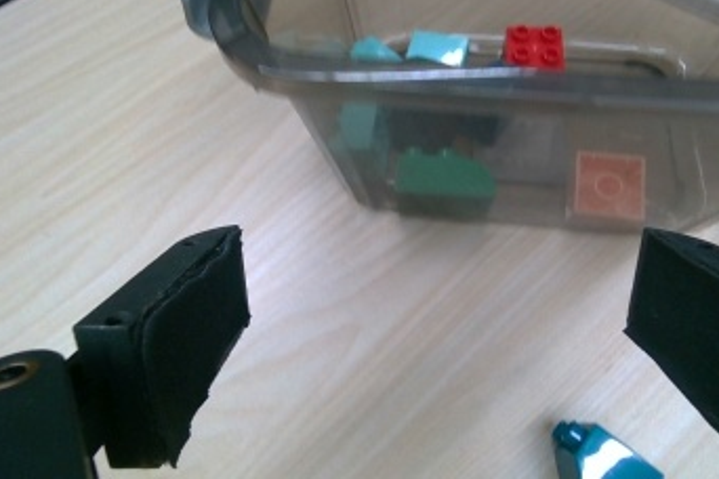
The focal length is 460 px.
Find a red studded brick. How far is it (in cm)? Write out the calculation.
Position in the image: (532, 45)
Edge pixels: (503, 48), (564, 48)
Size in pixels = 564 - 503 = 61 px
Physical size ≈ 3.5 cm
Depth = focal length × physical size / size in pixels = 460 × 3.5 / 61 = 26.4 cm
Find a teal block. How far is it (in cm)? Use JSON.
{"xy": [596, 452], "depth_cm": 17.3}
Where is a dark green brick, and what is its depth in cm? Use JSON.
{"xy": [440, 173], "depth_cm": 19.5}
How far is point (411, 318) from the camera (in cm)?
22.9
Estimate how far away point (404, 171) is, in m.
0.20
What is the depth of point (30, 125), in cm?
29.3
